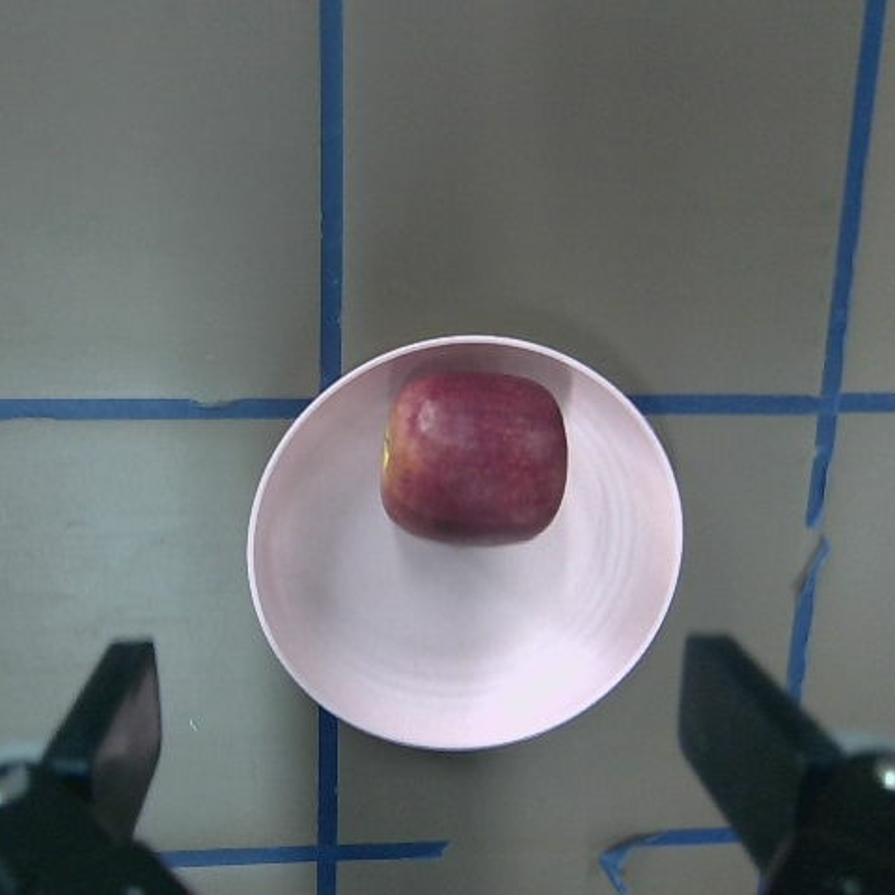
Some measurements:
1. Checking alignment with the dark red apple: does the arm go left or right?
right
2. How far must the end effector move forward until its tips are level with the small deep pink bowl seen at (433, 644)?
approx. 25.2 centimeters
3. Give the along-axis distance from the fingertip plane to the dark red apple.
approx. 17.5 centimeters
